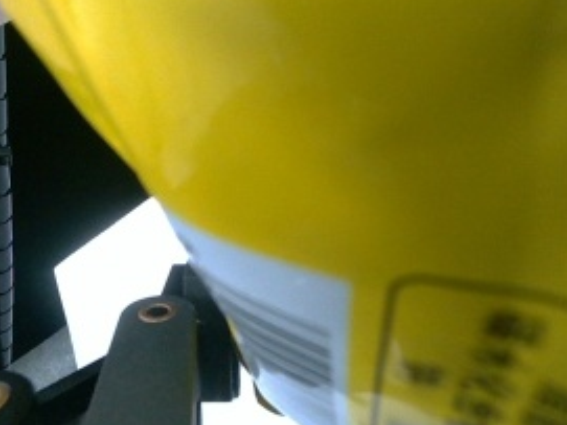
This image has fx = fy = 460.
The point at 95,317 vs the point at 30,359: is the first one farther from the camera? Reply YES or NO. NO
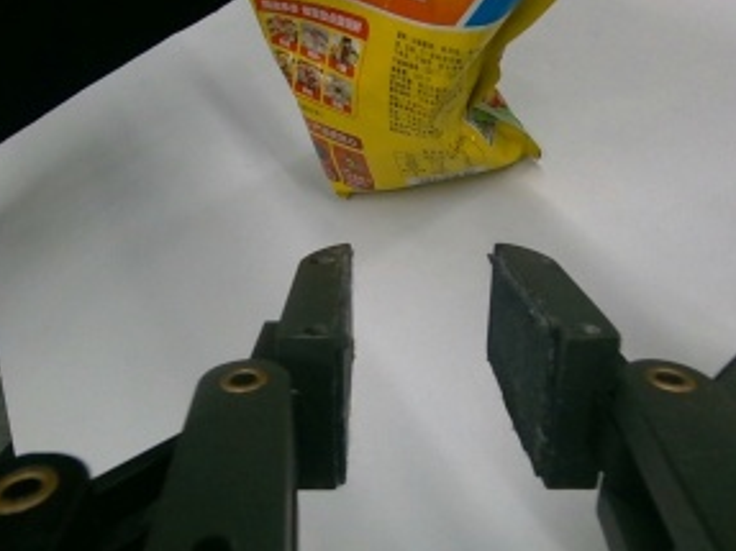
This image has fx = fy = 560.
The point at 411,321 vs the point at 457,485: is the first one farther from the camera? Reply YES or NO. YES
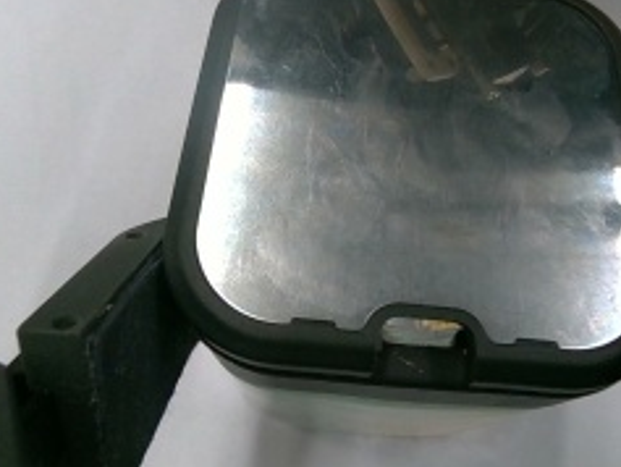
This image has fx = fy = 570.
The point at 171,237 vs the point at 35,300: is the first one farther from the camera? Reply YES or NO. NO
